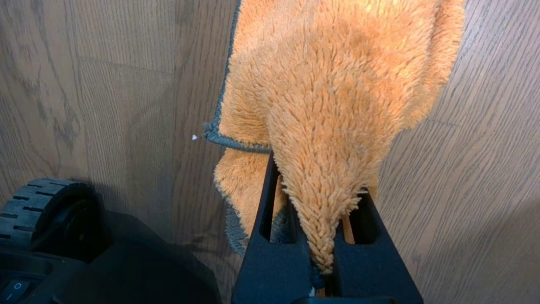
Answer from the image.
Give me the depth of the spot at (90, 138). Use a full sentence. The spot at (90, 138) has a depth from the camera of 18.1in.
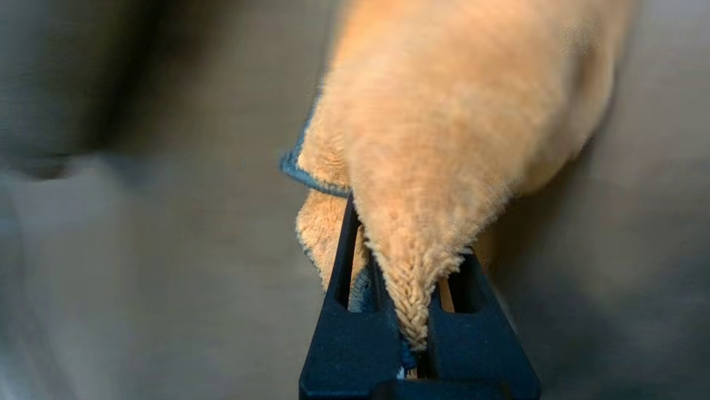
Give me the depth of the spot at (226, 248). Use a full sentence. The spot at (226, 248) has a depth from the camera of 10.4in.
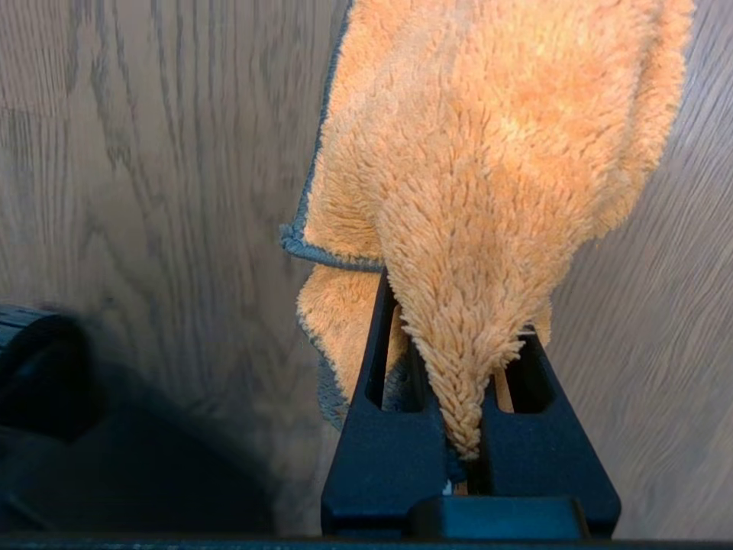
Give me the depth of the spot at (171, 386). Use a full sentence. The spot at (171, 386) has a depth from the camera of 20.4in.
